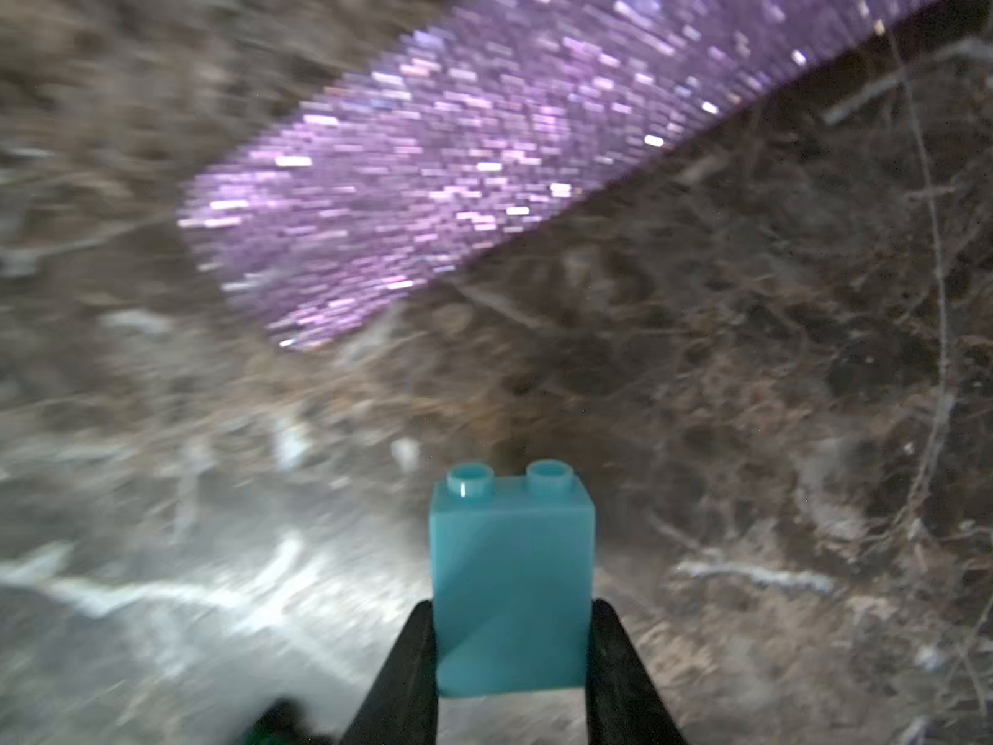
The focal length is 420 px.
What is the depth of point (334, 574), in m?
0.119
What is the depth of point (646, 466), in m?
0.118
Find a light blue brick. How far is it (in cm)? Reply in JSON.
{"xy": [509, 529], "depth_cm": 7.9}
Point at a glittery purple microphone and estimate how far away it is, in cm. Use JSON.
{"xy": [521, 102], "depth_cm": 7.0}
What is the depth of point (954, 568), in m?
0.126
